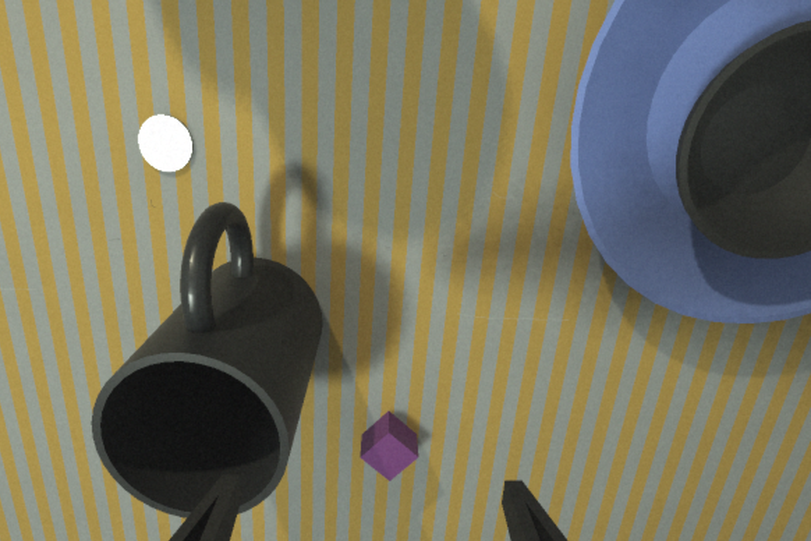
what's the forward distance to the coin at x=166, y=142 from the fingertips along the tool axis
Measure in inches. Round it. About 6 in, forward only.
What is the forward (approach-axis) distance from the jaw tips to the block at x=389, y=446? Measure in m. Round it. Close to 0.13 m.
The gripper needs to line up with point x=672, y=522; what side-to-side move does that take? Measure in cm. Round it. About 18 cm right, I think.
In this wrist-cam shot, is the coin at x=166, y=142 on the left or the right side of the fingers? Left, as far as I can tell.
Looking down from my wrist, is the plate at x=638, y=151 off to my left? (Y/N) N.
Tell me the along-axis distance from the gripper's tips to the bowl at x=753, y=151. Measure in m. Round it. Still 0.15 m.
